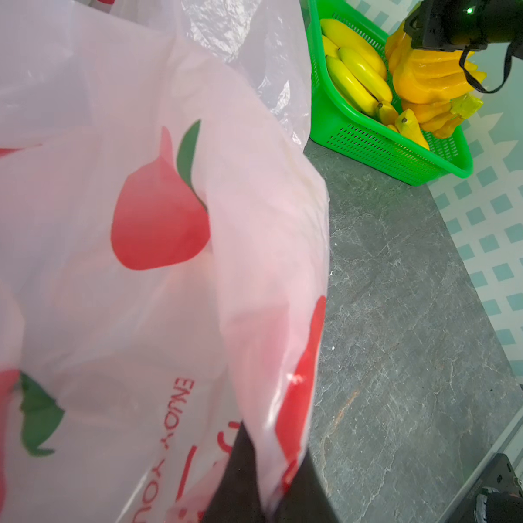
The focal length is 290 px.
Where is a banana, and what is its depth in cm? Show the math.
Pixel: (352, 59)
Endpoints: (341, 47), (390, 101)
Size in the image = √((390 - 341)² + (101 - 47)²) = 73 px
Physical size ≈ 12.4 cm
Depth = focal length · physical size / size in the image = 290 · 12.4 / 73 = 49.3 cm
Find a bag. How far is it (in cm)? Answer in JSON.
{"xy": [250, 33], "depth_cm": 14.6}
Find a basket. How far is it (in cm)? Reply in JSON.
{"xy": [343, 129], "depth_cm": 44.4}
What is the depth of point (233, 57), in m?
0.141
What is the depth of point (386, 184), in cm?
56.9
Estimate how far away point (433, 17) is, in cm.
34.5
